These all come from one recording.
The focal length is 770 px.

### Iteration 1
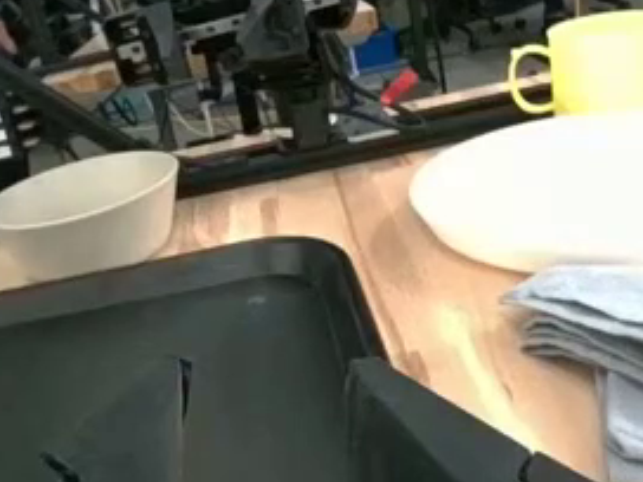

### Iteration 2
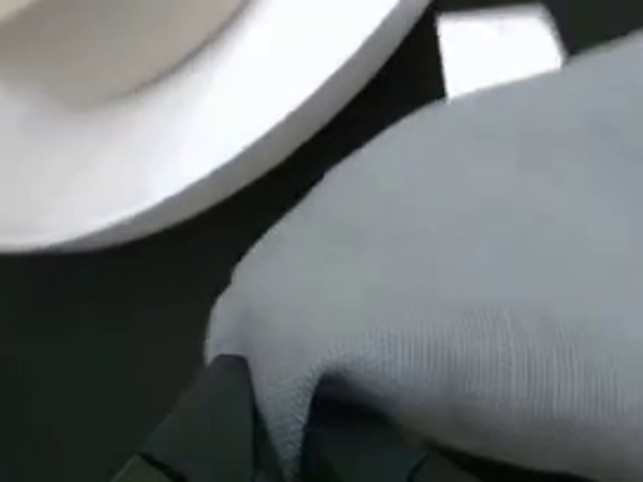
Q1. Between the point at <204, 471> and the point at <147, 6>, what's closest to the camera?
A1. The point at <204, 471>.

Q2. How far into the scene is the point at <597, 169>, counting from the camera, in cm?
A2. 14.9 centimeters.

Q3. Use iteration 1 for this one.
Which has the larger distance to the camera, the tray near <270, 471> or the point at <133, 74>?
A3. The point at <133, 74>.

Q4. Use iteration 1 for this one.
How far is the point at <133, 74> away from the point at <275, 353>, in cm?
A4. 26.1 centimeters.

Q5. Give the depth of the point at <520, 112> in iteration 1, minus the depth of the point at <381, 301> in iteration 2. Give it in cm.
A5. 68.9 centimeters.

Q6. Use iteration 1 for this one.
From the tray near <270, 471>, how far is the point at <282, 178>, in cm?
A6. 43.8 centimeters.

